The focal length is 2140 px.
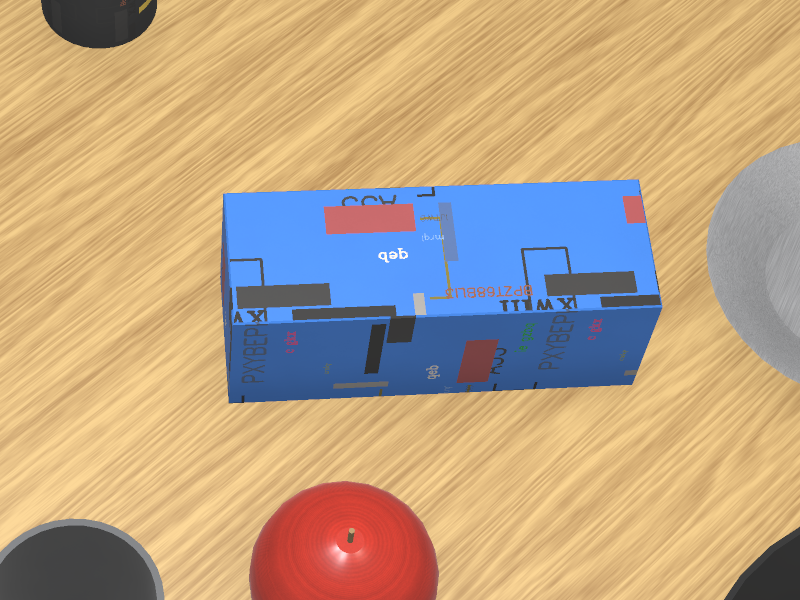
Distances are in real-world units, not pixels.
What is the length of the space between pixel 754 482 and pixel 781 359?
0.063 meters

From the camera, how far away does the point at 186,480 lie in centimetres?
100.1

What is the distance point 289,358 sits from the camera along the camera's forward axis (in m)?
0.990

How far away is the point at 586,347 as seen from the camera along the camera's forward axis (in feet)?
3.314

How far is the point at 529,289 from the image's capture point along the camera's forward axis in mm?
981

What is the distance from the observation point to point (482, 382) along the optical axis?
40.57 inches

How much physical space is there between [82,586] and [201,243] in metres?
0.214

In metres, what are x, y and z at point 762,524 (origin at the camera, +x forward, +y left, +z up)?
(1.017, -0.173, -0.107)

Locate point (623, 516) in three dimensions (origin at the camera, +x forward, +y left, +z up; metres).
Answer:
(1.013, -0.106, -0.103)

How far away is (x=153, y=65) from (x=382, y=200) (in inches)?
7.41

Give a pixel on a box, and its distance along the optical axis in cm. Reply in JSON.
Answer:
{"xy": [435, 289], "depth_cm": 97.6}

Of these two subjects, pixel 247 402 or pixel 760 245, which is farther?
pixel 760 245

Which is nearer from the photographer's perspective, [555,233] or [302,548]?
[302,548]

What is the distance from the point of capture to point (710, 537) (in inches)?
39.81

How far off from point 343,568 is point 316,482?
4.23 inches

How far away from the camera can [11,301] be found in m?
1.041

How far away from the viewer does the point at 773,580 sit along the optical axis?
0.968m

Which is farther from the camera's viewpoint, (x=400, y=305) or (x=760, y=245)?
(x=760, y=245)
